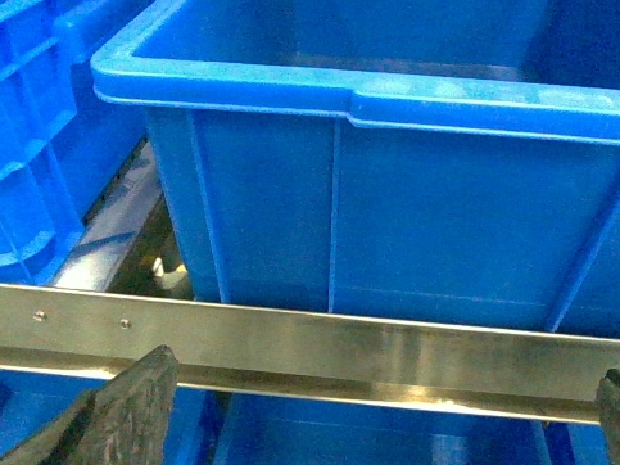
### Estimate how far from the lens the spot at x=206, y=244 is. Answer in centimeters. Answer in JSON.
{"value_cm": 29.4}

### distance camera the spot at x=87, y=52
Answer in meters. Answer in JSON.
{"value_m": 0.350}

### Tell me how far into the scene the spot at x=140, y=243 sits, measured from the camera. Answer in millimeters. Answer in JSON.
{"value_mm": 364}

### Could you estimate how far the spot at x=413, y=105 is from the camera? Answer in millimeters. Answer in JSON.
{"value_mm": 207}

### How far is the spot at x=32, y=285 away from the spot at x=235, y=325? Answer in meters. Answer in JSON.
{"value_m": 0.137}

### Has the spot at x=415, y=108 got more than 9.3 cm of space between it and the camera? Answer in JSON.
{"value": true}

